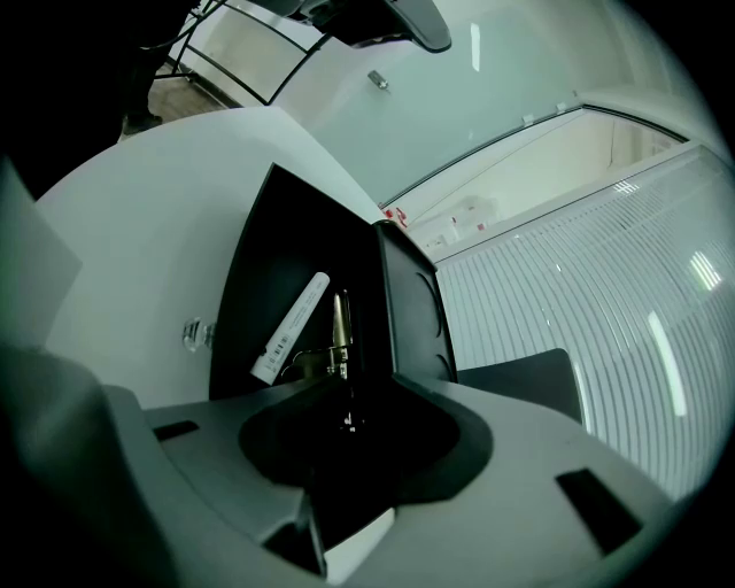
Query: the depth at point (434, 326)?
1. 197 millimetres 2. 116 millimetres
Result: 1. 197 millimetres
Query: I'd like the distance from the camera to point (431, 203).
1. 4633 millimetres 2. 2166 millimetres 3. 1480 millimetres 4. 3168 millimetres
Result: 3. 1480 millimetres
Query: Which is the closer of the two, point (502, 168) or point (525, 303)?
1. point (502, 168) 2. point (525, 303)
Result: 2. point (525, 303)
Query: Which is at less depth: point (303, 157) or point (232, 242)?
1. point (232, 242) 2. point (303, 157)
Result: 1. point (232, 242)
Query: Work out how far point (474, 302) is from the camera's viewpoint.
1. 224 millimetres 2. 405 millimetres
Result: 2. 405 millimetres
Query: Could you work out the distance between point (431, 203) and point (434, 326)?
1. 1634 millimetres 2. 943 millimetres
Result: 1. 1634 millimetres
